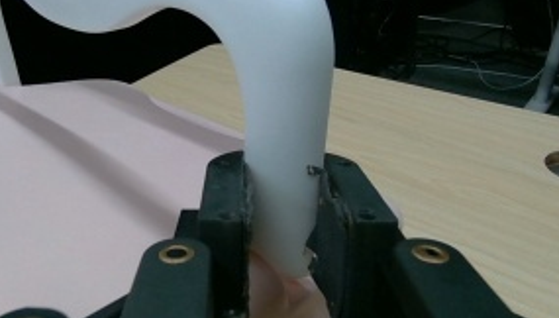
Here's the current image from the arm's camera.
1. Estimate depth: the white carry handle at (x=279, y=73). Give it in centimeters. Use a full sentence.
The white carry handle at (x=279, y=73) is at a depth of 8.6 cm.
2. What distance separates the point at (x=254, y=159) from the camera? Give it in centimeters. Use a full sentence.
The point at (x=254, y=159) lies at roughly 9.6 cm from the camera.
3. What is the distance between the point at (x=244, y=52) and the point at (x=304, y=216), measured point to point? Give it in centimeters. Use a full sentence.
Measured point to point, the point at (x=244, y=52) and the point at (x=304, y=216) are 4.0 cm apart.
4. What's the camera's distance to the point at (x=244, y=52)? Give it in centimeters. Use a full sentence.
Seen from the camera, the point at (x=244, y=52) lies at a depth of 8.8 cm.
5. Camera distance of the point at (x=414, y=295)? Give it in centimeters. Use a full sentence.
From the viewpoint of this photo, the point at (x=414, y=295) is 6.5 cm away.
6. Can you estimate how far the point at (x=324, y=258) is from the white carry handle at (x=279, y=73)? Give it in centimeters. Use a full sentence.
The estimated distance from the point at (x=324, y=258) to the white carry handle at (x=279, y=73) is 4.0 cm.
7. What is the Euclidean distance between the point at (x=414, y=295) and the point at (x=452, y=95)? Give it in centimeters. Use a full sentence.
A straight line from the point at (x=414, y=295) to the point at (x=452, y=95) would be 50.8 cm long.
